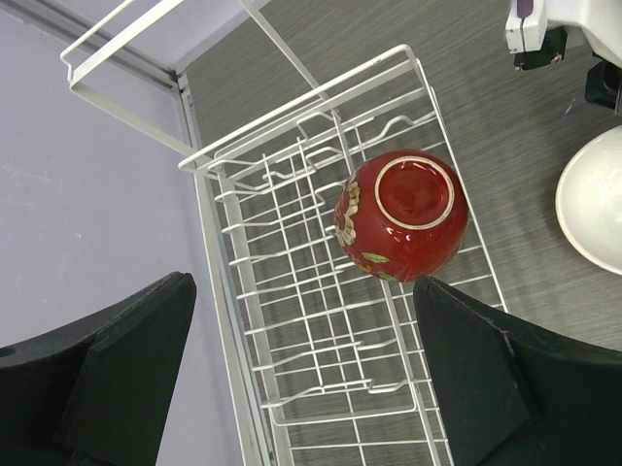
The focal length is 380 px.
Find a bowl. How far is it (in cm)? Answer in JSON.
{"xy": [400, 209], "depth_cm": 28.0}
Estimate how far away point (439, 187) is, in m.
0.283
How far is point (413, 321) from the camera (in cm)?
39.8
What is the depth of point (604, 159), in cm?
30.0
